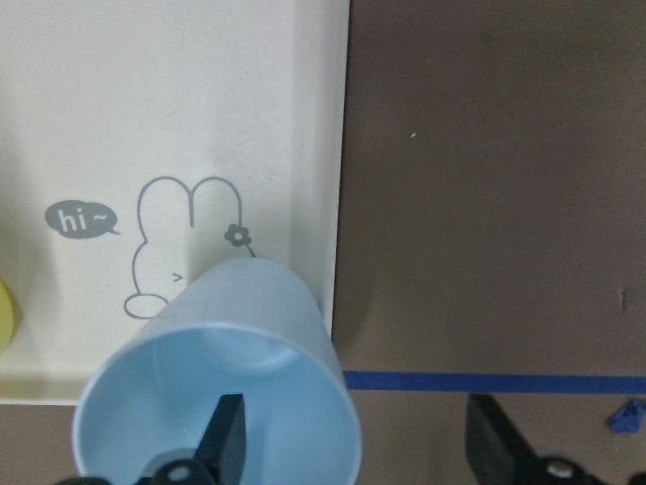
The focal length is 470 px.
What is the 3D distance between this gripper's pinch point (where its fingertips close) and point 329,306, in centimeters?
5.1

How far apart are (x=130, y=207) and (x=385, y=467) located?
0.172m

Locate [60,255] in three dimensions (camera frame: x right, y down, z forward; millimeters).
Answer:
(-110, 5, 191)

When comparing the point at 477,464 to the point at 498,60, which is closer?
the point at 477,464

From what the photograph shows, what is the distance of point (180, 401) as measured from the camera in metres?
0.169

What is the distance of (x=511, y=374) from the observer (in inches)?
8.65

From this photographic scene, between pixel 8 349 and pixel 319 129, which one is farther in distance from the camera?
pixel 8 349

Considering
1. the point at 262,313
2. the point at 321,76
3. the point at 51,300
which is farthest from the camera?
the point at 51,300

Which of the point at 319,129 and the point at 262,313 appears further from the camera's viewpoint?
the point at 319,129

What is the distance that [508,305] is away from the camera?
0.209 meters

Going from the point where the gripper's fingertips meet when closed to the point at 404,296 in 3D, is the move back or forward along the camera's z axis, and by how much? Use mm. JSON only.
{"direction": "forward", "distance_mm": 45}

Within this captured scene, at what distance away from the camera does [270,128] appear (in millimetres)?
179

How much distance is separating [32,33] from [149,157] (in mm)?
57

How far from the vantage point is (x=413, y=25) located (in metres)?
0.172

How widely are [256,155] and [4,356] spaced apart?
143mm

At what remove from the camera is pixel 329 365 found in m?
0.131

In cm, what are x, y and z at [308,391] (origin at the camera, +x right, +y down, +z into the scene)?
(-0.7, 5.6, 17.4)

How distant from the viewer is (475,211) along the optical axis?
0.639 ft

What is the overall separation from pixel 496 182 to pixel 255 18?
113 millimetres

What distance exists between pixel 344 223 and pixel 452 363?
0.278 feet

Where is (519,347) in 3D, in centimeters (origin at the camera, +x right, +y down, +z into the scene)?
(8.9, 4.9, 21.6)

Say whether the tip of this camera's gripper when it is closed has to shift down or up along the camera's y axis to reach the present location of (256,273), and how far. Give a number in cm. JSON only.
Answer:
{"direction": "up", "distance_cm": 4.7}

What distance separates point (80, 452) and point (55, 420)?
0.378 ft

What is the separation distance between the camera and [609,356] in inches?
8.66

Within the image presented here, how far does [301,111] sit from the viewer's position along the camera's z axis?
17.8 centimetres

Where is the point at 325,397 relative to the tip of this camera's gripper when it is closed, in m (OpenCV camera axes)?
(-0.012, -0.005, 0.000)

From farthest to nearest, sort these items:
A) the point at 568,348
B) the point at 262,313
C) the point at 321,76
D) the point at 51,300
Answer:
the point at 568,348 > the point at 51,300 > the point at 321,76 > the point at 262,313
